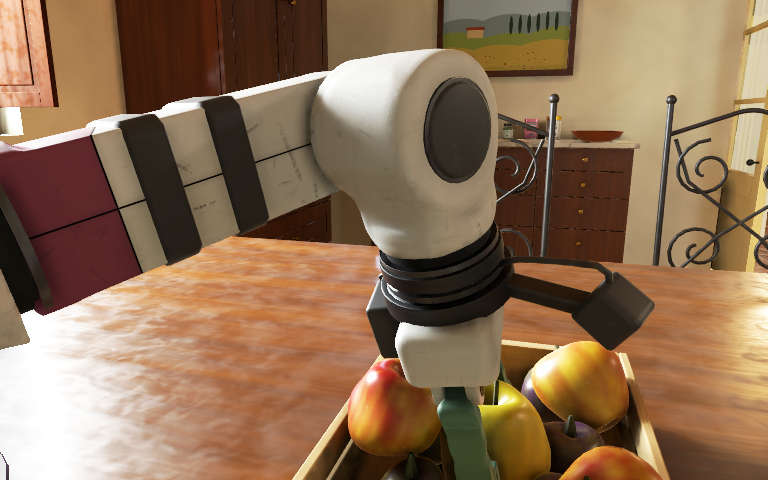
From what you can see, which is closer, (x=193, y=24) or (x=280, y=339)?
(x=280, y=339)

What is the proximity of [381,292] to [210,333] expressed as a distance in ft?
1.359

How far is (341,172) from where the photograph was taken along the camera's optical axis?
244 mm

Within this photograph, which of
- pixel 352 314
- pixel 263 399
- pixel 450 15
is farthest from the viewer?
pixel 450 15

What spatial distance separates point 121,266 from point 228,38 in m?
1.955

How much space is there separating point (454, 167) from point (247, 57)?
81.10 inches

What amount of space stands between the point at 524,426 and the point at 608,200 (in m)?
2.622

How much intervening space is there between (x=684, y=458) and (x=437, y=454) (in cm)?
19.8

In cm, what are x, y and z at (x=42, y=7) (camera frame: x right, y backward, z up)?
(-94.8, -149.5, 64.5)

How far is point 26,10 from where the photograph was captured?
1.506m

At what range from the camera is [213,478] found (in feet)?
1.270

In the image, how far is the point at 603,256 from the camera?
9.074 ft

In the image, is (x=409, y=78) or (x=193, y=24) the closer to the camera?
(x=409, y=78)

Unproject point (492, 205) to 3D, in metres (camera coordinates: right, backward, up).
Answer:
(0.051, -0.255, 0.016)

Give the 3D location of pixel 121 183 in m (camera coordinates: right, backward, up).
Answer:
(-0.098, -0.200, 0.021)

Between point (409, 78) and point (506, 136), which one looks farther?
point (506, 136)

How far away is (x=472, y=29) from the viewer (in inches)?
121.80

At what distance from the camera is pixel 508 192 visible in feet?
4.575

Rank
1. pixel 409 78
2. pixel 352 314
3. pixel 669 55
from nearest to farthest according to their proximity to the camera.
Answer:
pixel 409 78 → pixel 352 314 → pixel 669 55

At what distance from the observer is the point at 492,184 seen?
254 mm

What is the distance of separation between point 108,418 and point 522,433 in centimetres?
35.4

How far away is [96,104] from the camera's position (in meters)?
1.960

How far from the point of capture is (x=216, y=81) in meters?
1.961
